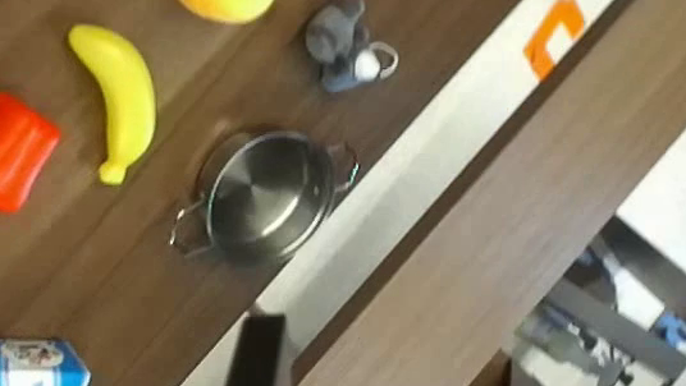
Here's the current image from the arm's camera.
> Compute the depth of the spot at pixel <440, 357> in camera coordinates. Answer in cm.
60.3
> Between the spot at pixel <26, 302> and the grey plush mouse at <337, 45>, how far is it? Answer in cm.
25.3
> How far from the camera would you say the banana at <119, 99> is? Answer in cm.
53.5
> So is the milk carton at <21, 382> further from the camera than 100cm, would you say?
No
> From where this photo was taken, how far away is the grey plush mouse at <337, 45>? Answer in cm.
61.2
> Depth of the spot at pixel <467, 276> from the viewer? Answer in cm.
58.4
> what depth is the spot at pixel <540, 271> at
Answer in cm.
62.8
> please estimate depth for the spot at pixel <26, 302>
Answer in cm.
58.6
